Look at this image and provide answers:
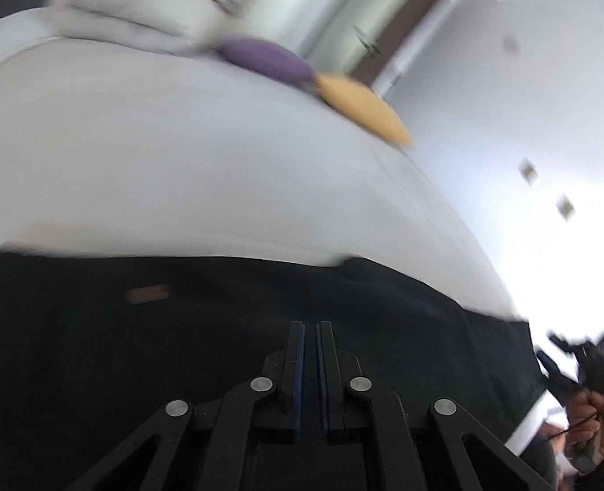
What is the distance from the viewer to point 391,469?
0.039m

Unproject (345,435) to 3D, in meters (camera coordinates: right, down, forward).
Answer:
(0.011, 0.049, 0.058)

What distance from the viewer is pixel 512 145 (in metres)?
1.532

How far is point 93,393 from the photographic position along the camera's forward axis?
3.93 inches

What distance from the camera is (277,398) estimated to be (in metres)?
0.069

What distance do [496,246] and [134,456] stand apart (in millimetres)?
2018

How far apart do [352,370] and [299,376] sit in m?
0.018

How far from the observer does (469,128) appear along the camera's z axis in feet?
6.303

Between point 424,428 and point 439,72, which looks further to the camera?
point 439,72

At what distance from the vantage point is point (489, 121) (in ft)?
5.730

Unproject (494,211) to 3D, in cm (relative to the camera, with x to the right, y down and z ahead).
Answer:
(136.0, -26.4, 159.2)

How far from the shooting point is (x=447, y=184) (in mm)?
2019

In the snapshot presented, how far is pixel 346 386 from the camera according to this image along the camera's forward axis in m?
0.070

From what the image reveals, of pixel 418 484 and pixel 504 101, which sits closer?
pixel 418 484

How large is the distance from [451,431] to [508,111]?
2551 millimetres

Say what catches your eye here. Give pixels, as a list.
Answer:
- black pants (229,325)
- white bed (162,161)

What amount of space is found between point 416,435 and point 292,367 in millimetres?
44

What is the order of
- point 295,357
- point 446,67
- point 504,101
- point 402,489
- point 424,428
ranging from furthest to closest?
point 446,67 > point 504,101 > point 295,357 > point 424,428 > point 402,489
